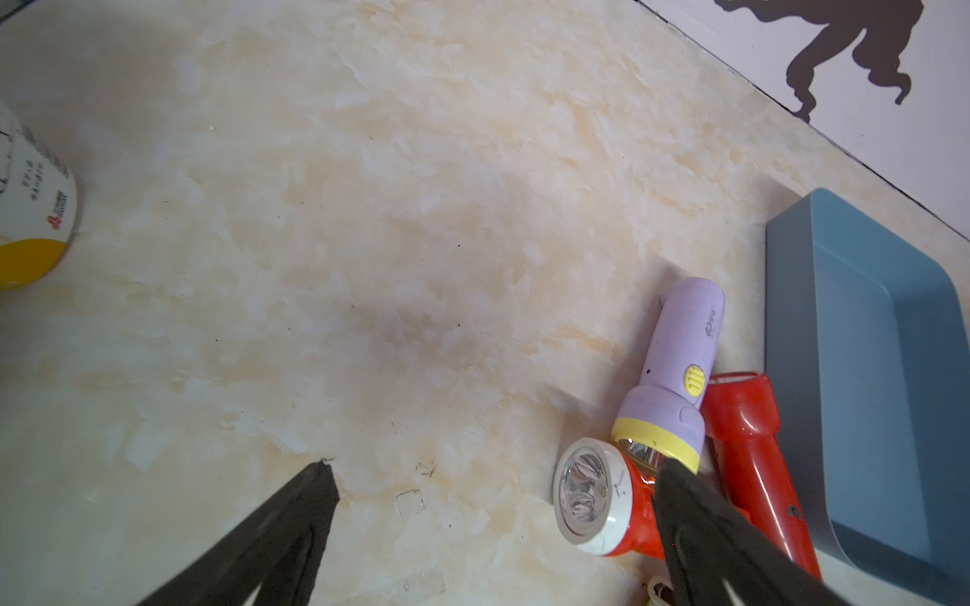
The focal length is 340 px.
Looking through the camera, the grey-blue tray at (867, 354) is about 11.7 inches away.
The lateral shift required before the jaws line up with the grey-blue tray is 13.2 inches right.
